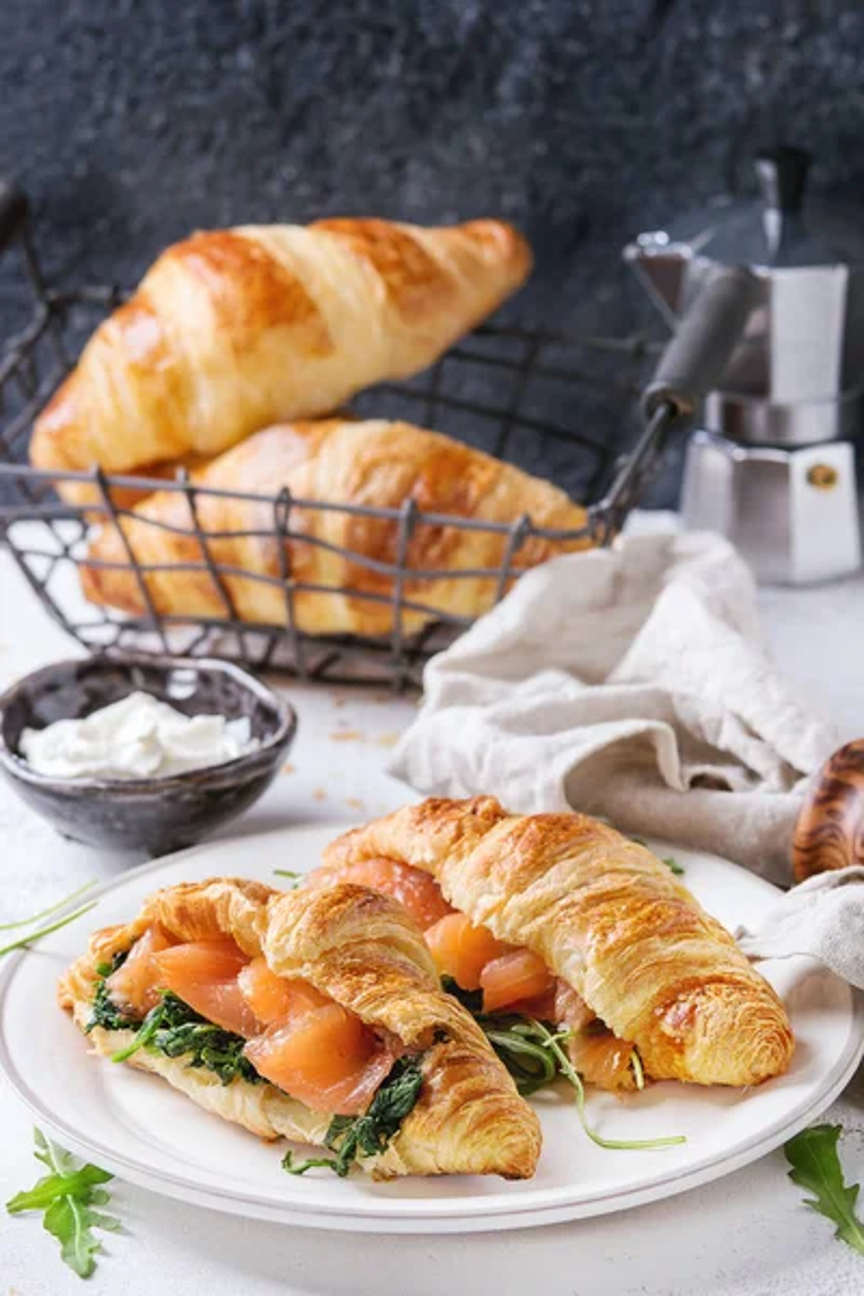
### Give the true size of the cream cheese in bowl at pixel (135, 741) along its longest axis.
approximately 2.5 inches

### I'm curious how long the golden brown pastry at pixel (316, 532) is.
approximately 6.2 inches

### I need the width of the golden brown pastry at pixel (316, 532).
approximately 2.6 inches

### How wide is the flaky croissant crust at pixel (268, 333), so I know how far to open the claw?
approximately 2.6 inches

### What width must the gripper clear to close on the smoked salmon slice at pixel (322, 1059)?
approximately 1.2 inches

